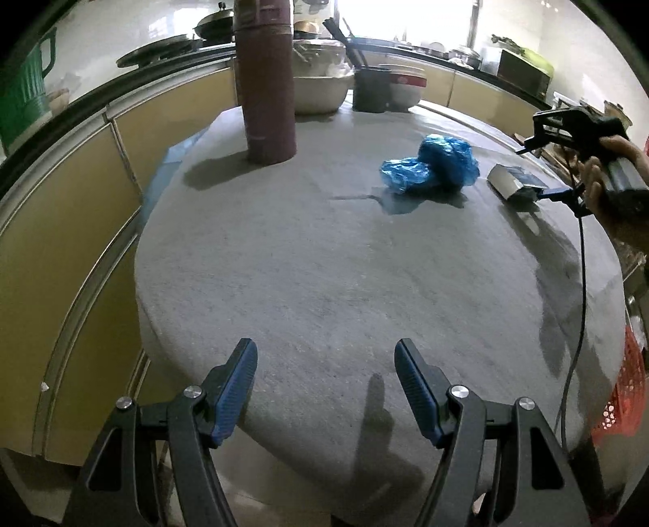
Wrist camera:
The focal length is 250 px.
Please identify which of the surface at (338, 397) and the surface at (432, 264) is nearest the camera. Answer in JSON.
=> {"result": "surface at (338, 397)"}
Please identify which of the surface at (132, 297) and the surface at (521, 324) is nearest the camera. Answer in JSON.
=> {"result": "surface at (521, 324)"}
Please identify which of the surface at (380, 435) and the surface at (352, 188) is nearest the camera. Answer in JSON.
=> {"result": "surface at (380, 435)"}
i need the depth for the surface at (215, 206)
Give it in inches. Answer in JSON.
=> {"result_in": 8.9}
What's the distance between the surface at (338, 397) and the surface at (132, 297)? Give it in inches. Answer in JSON.
=> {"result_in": 18.2}
